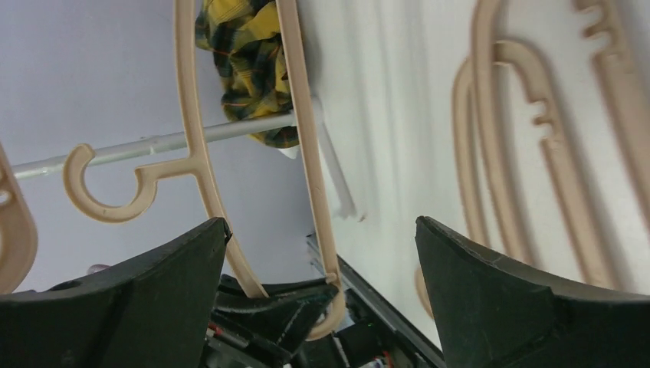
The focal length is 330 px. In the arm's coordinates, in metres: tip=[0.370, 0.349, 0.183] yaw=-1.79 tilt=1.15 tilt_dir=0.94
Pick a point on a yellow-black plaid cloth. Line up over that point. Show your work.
Yellow-black plaid cloth: pixel (238, 23)
Going straight down, the gripper lands at: (554, 153)
Gap right in the image ≈ -0.426 m
Gap up in the image ≈ 0.056 m
Image right, in the arm's axes = (cos(yaw), sin(yaw)) = (cos(-1.79), sin(-1.79)) = (-0.217, -0.976)
Image up, in the arm's axes = (-sin(yaw), cos(yaw)) = (0.976, -0.217)
Move = gap right * image right + gap up * image up = -0.426 * (-0.217, -0.976) + 0.056 * (0.976, -0.217) = (0.147, 0.404) m
Goal = tip + move = (0.370, 0.349) + (0.147, 0.404) = (0.517, 0.753) m
Distance to move = sqrt(0.147^2 + 0.404^2) = 0.430 m
Lined up to begin with (within 0.02 m)? 0.430 >= 0.02, so no
